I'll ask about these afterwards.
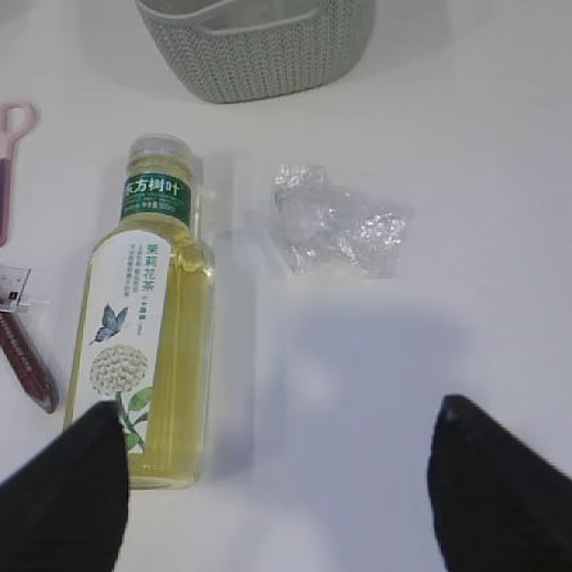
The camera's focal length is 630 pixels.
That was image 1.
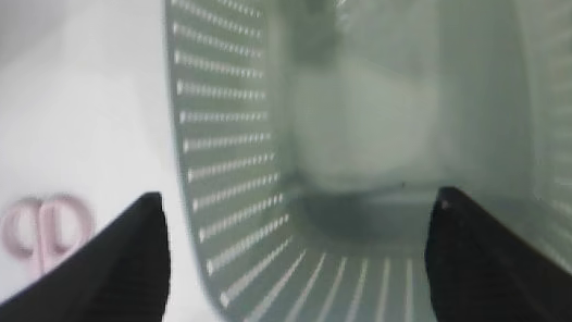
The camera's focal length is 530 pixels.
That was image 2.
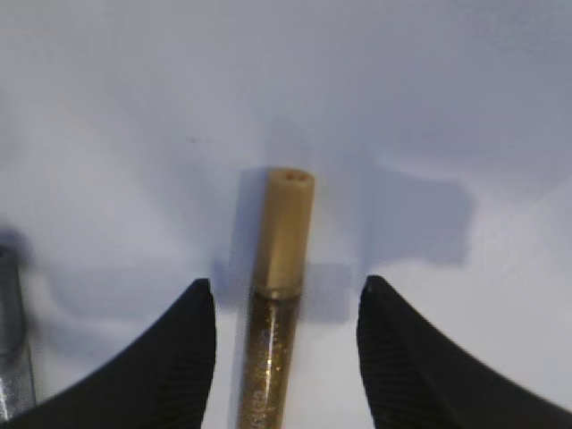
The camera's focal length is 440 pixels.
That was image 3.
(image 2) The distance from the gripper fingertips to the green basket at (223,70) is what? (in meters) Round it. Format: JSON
{"estimate_m": 0.13}
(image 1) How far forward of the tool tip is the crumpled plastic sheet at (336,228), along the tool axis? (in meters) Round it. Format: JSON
{"estimate_m": 0.26}
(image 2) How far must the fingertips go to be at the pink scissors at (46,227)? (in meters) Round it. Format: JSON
{"estimate_m": 0.23}
